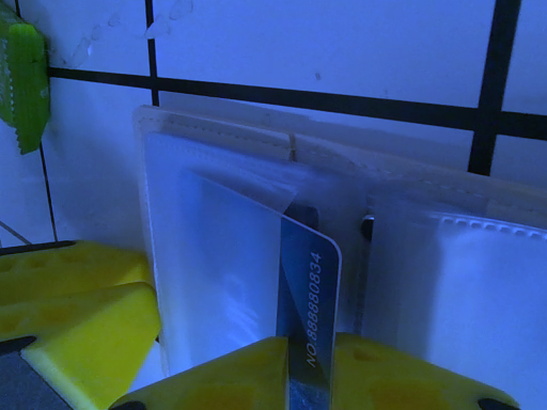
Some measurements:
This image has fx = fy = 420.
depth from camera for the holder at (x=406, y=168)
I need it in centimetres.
8.2

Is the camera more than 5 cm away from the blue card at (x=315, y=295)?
yes

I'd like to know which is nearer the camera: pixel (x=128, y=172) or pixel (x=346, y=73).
pixel (x=346, y=73)

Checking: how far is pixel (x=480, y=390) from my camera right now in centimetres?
6.4

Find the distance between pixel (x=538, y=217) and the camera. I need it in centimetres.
6.6

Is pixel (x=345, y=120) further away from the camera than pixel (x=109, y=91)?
no

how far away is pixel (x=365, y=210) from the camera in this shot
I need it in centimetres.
8.4

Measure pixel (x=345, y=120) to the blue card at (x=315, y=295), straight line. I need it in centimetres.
3.7

